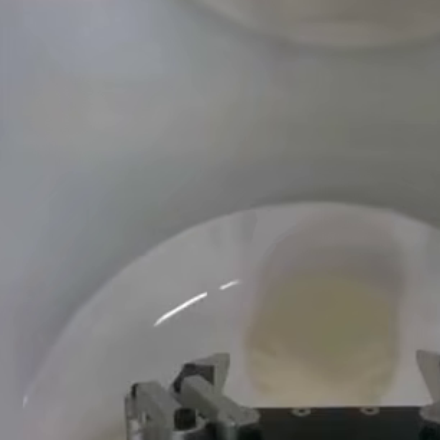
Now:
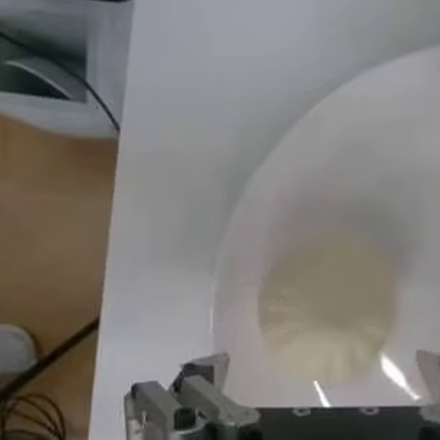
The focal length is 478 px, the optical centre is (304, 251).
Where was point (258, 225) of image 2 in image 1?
[48, 431]
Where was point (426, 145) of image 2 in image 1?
[221, 314]
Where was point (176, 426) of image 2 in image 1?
on the gripper
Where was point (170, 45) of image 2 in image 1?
out of view
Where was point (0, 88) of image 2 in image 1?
out of view
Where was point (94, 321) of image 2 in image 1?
out of view
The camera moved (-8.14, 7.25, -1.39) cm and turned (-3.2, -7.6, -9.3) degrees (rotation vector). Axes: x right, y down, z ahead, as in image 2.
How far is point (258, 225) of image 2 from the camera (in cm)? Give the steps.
Match in image 1: (48, 431)
Lens distortion: small
Without the rotation = (48, 431) rotated by (3.2, 7.6, 9.3) degrees = (107, 356)
Shift in x = 107 - 258 = -151 px
Pixels from centre = 107 - 304 = -197 px
Depth = (focal length * move right - pixels from centre * move ahead) / shift = (478 * (-8.14) - (-197) * (-1.39)) / (-151) = (-3890.92 - 273.83) / (-151) = -4164.75 / (-151) = 27.6 cm
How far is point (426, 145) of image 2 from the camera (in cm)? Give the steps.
Match in image 1: (221, 314)
Lens distortion: small
Without the rotation = (221, 314) rotated by (3.2, 7.6, 9.3) degrees = (278, 277)
Shift in x = 278 - 426 = -148 px
Pixels from centre = 278 - 304 = -26 px
Depth = (focal length * move right - pixels from centre * move ahead) / shift = (478 * (-8.14) - (-26) * (-1.39)) / (-148) = (-3890.92 - 36.14) / (-148) = -3927.06 / (-148) = 26.5 cm
